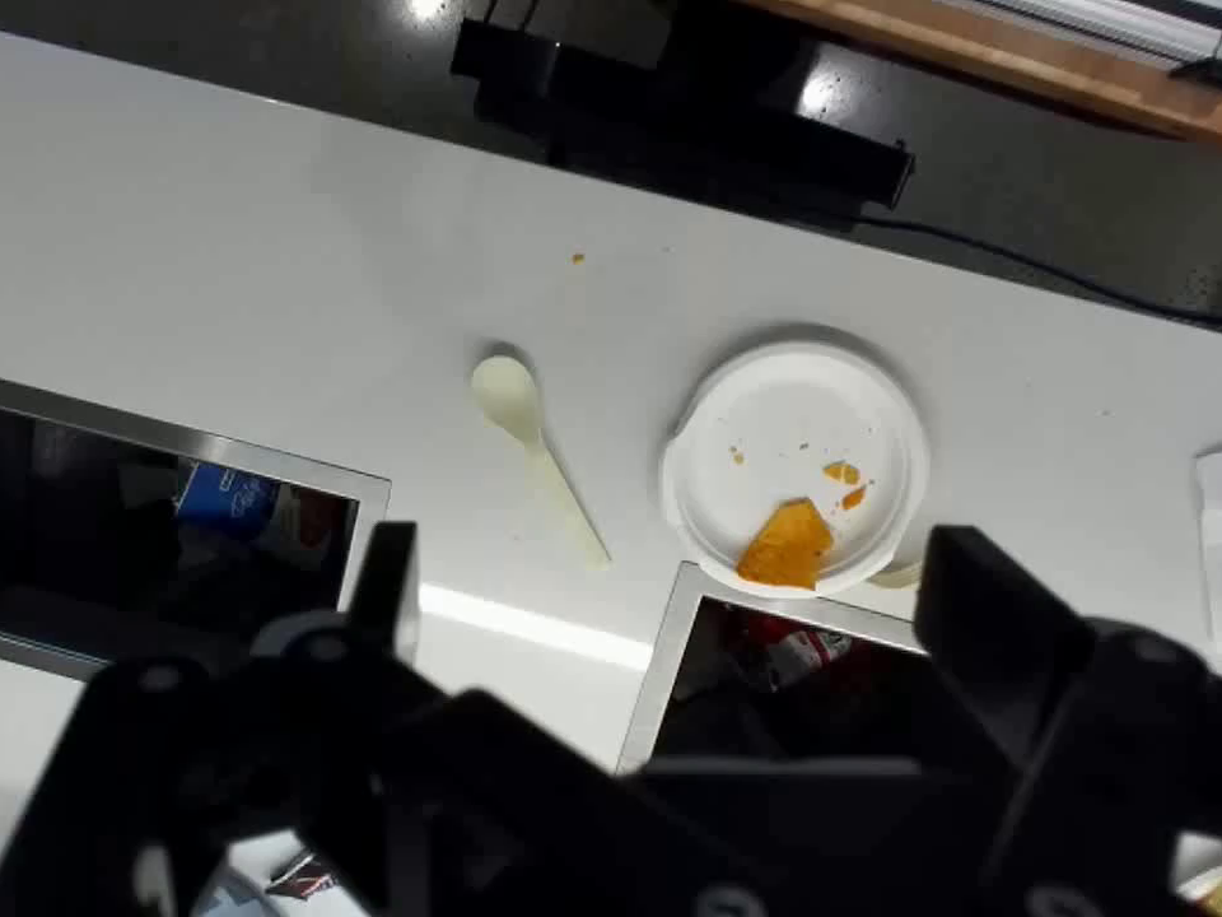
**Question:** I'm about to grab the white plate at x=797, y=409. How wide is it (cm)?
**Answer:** That'd be about 14.0 centimetres.

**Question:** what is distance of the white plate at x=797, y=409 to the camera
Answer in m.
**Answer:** 0.539 metres.

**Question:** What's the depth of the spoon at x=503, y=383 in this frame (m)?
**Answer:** Close to 0.545 metres.

